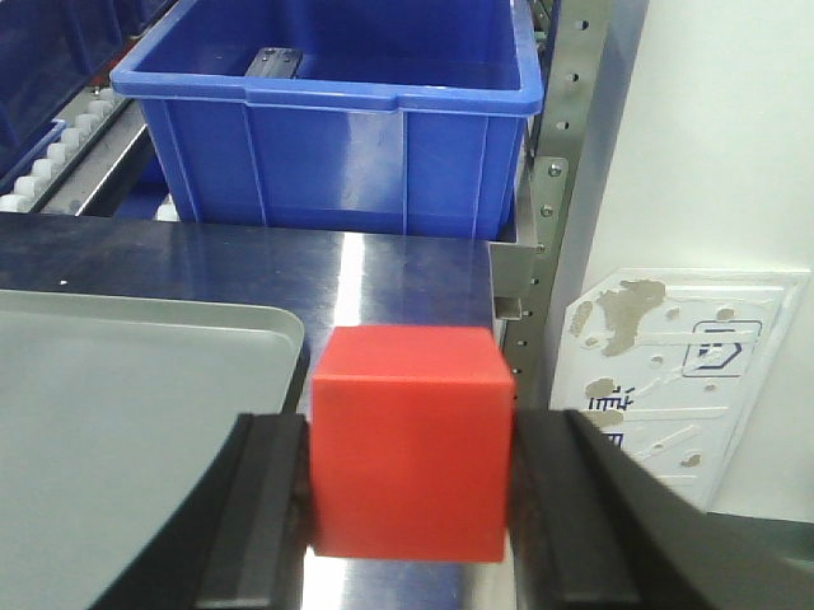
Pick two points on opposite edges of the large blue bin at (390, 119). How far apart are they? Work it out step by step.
True size ≈ 31.2 cm
Edges: (146, 119), (524, 119)
Size in the image = 524 − 146 = 378 px
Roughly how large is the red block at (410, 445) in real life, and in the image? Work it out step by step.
True size ≈ 4.4 cm
Edges: (407, 558), (414, 327)
Size in the image = √((414 − 407)² + (558 − 327)²) = 231 px
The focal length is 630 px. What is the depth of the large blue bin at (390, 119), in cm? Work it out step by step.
Depth = focal length × true size ÷ size in the image = 630 × 31.2 ÷ 378 = 52.0 cm
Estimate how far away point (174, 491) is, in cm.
34.0
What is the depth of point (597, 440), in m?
0.100
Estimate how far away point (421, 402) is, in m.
0.102
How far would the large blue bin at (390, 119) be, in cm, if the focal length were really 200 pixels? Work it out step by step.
Depth = focal length × true size ÷ size in the image = 200 × 31.2 ÷ 378 = 16.5 cm
